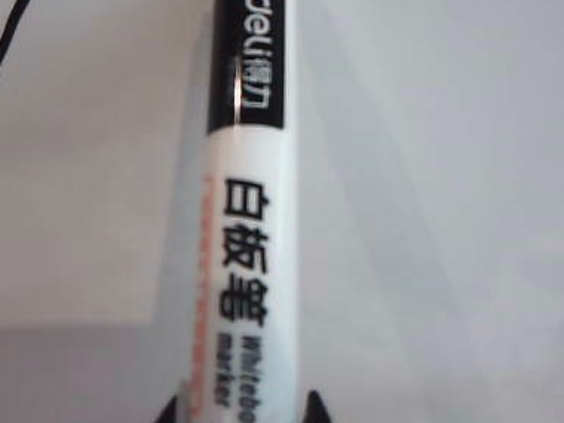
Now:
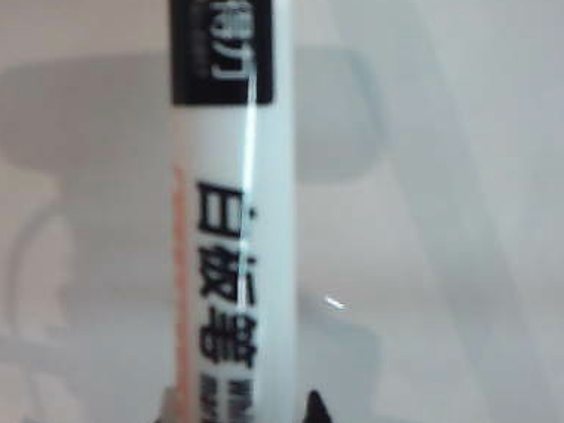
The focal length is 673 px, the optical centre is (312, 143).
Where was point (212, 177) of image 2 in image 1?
moved
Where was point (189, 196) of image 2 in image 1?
moved
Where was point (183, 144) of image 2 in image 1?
moved
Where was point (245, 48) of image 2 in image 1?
moved
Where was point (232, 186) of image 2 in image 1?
moved
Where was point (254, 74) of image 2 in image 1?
moved
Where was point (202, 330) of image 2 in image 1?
on the gripper
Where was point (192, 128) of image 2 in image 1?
moved
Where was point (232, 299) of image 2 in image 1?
moved
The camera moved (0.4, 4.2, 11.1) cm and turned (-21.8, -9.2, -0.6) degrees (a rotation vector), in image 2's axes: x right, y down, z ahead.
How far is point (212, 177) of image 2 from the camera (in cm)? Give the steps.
Same point in image 1: it moved, so can't triangulate
Depth ≈ 8.0 cm
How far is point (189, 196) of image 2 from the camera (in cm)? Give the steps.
Same point in image 1: it moved, so can't triangulate
Depth ≈ 8.0 cm
